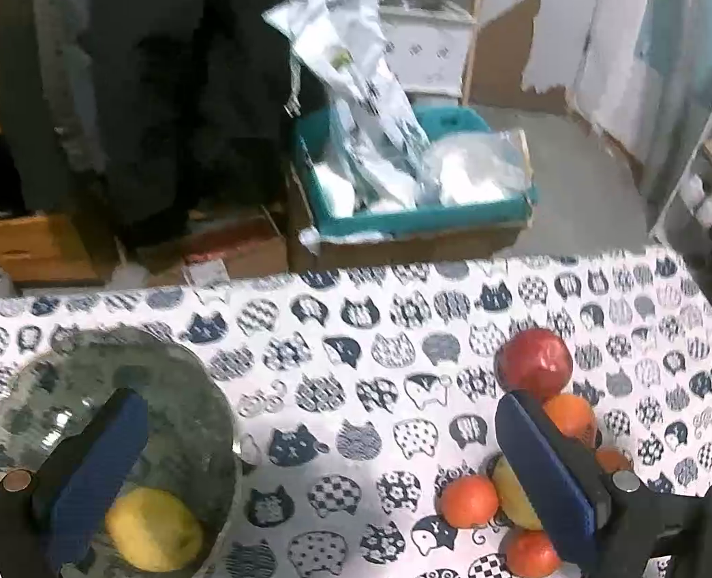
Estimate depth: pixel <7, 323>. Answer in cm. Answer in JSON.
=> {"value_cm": 34.1}
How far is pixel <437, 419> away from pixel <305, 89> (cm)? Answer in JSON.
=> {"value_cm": 55.6}
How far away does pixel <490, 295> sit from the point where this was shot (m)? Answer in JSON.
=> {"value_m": 0.440}
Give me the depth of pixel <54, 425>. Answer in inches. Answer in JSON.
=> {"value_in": 12.0}
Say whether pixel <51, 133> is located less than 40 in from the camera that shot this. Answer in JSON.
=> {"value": true}
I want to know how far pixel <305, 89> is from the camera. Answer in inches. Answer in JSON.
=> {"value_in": 25.3}
